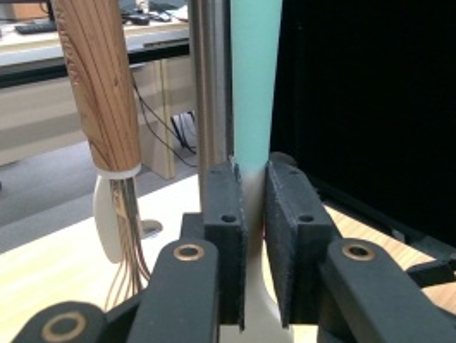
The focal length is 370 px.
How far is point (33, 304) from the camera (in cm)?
43.7
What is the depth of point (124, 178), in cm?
13.6
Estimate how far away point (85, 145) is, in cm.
221.6
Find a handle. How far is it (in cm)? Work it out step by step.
Position in the image: (69, 0)
Opposite edges: (69, 73), (128, 62)
Apparent span = √((128 - 69)² + (73 - 62)²) = 60 px
Actual span ≈ 1.8 cm
Depth = focal length × actual span / apparent span = 370 × 1.8 / 60 = 11.1 cm
